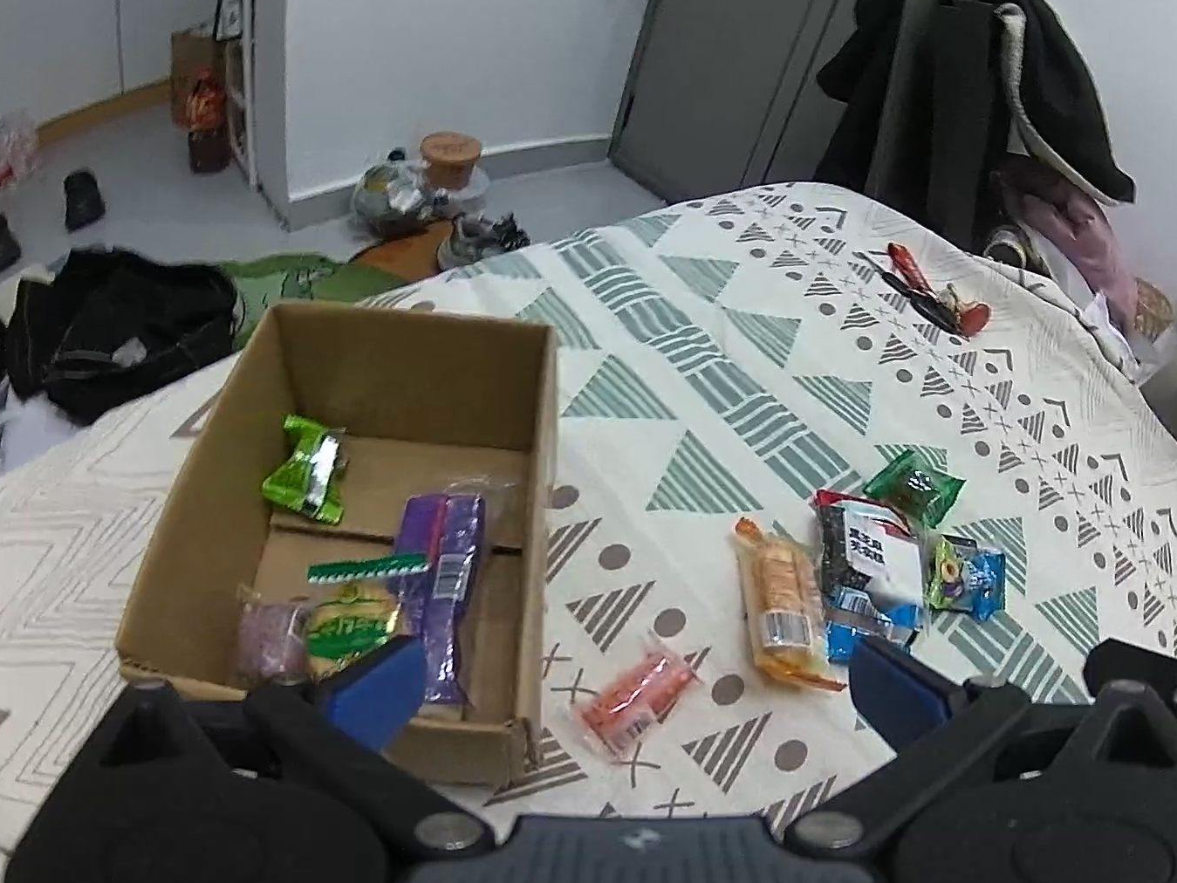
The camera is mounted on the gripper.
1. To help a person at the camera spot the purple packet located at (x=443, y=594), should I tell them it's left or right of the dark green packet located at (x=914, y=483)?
left
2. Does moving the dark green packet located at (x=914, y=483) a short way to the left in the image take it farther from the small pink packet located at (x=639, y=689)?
no
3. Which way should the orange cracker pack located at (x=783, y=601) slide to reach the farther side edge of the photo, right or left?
left
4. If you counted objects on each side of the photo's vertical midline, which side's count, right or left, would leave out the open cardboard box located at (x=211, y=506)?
right
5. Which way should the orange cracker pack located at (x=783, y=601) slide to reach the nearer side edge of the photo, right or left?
right
